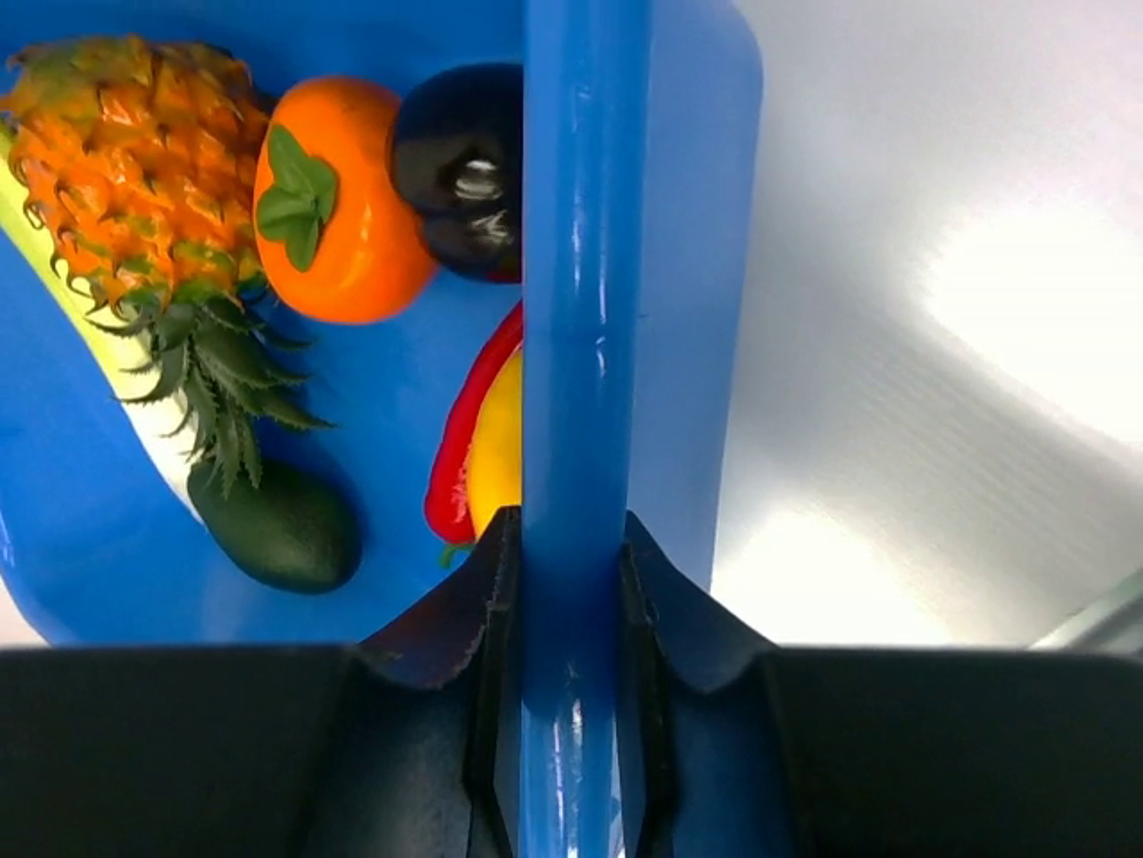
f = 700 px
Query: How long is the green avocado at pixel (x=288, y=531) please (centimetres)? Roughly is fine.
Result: 10 centimetres, roughly.
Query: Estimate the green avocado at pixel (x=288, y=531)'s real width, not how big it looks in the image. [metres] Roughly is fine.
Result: 0.06 metres or so.
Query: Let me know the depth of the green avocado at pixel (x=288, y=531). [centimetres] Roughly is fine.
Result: The depth is 34 centimetres.
